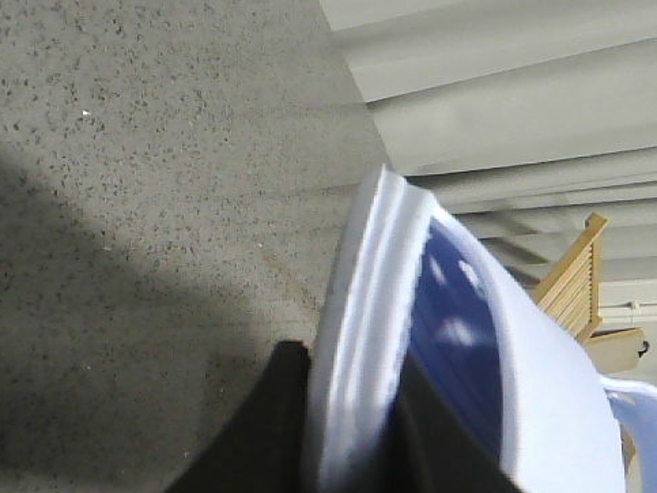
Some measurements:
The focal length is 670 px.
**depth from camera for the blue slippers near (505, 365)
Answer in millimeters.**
around 131 millimeters

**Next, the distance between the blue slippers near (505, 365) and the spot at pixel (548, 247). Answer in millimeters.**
around 1146 millimeters

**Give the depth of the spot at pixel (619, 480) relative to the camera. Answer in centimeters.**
around 16 centimeters

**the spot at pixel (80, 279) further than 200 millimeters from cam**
yes

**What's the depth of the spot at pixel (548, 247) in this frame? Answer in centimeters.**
around 122 centimeters

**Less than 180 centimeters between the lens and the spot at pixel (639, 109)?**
yes

